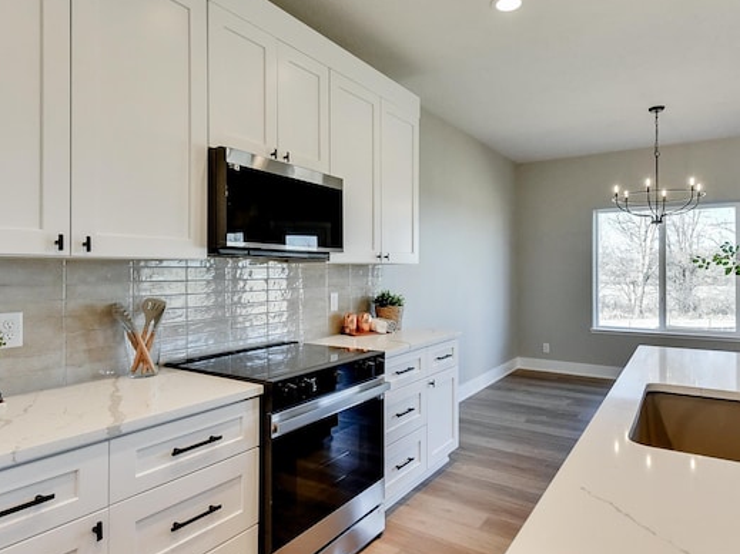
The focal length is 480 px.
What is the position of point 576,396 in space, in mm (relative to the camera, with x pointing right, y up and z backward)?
(2119, -1225, -4764)

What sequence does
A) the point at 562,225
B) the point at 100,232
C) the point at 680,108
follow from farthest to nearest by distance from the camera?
the point at 562,225
the point at 680,108
the point at 100,232

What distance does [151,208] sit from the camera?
1760mm

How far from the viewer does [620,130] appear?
14.9 ft

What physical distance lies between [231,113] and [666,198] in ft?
16.1

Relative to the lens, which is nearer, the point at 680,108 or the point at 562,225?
the point at 680,108

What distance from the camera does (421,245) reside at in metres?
4.10

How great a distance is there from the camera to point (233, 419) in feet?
5.53

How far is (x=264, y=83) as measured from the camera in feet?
7.06

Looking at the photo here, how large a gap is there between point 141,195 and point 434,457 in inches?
88.7

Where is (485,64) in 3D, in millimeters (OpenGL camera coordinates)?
(785, 1437, -3162)

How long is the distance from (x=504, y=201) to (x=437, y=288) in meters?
2.02

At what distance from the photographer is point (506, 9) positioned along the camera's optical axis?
8.07 ft

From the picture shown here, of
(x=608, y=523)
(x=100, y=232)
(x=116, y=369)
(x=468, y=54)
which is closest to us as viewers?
(x=608, y=523)

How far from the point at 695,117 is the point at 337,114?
11.6 ft

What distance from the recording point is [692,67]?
3.11m

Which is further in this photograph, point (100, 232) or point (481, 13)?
point (481, 13)

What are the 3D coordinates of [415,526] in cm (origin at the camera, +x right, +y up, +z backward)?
(24, -129, -248)

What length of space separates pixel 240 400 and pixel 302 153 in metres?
1.23

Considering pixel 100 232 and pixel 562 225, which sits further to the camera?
pixel 562 225

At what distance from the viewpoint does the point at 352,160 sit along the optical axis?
2.69 m

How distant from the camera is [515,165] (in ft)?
19.8

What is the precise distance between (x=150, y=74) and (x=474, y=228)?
3.79 metres
